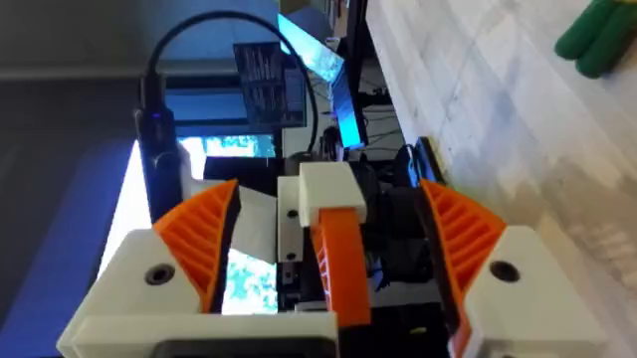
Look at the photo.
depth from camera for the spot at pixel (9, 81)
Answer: 11.7 ft
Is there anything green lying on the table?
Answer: Yes, there is.
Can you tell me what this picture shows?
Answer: It's a sideways view past a gripper with orange ribbed fingers, with a pale wooden tabletop on one side and a cluttered room with a bright window behind.
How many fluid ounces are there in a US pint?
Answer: There are 16 US fluid ounces in a US pint.
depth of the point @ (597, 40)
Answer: 0.6 ft
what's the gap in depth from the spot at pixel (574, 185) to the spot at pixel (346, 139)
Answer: 3.1 ft
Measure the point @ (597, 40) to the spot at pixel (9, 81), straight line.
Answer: 15.6 ft
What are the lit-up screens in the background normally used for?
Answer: Displaying information from a computer.
